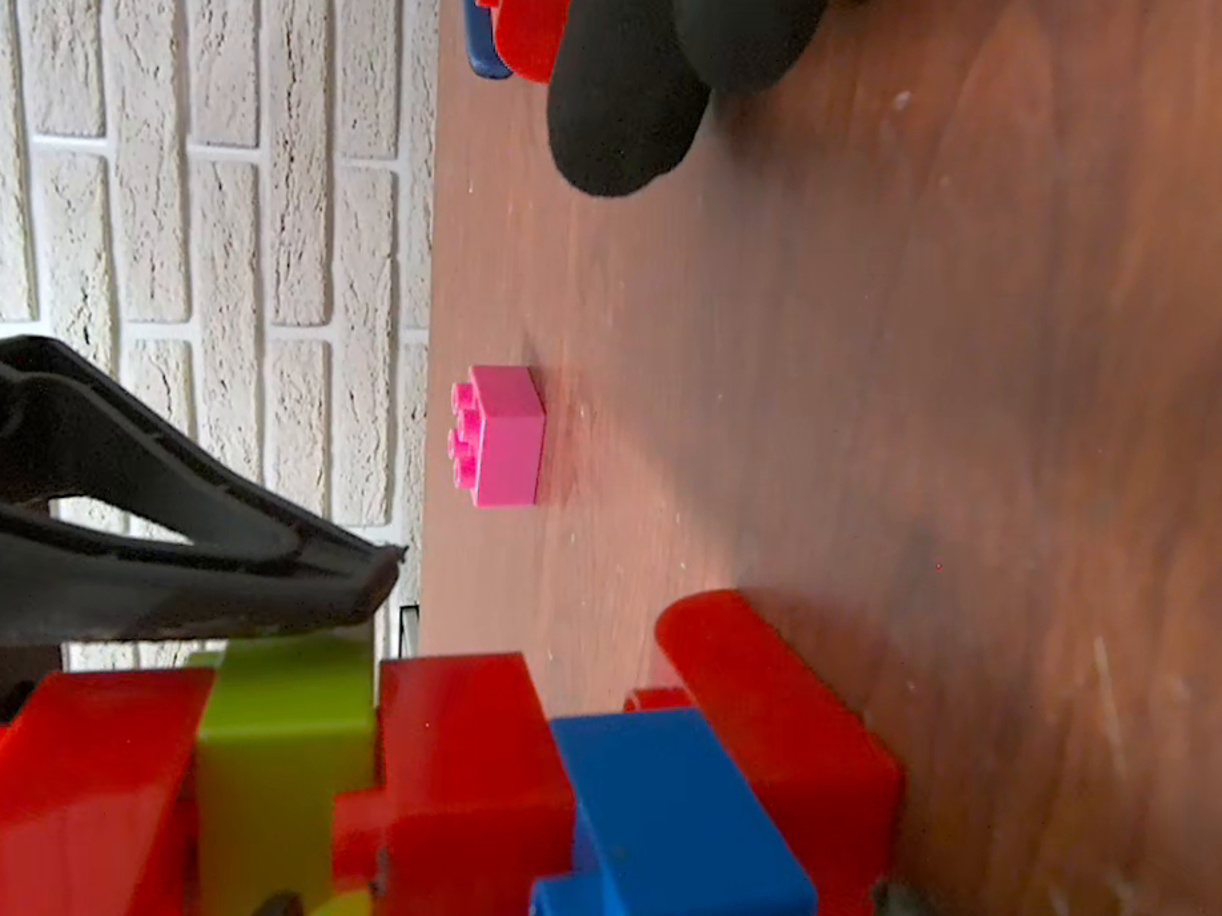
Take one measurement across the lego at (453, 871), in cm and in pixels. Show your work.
Physical size ≈ 2.1 cm
Endpoints: (358, 871), (566, 871)
Apparent size = 566 - 358 = 208 px
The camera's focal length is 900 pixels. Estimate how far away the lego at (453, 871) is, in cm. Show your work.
Depth = focal length · physical size / apparent size = 900 · 2.1 / 208 = 9.1 cm
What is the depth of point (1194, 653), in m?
0.066
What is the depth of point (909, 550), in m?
0.099
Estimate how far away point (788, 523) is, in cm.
12.6
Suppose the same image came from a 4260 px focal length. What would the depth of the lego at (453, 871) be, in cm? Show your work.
Depth = focal length · physical size / apparent size = 4260 · 2.1 / 208 = 43.0 cm
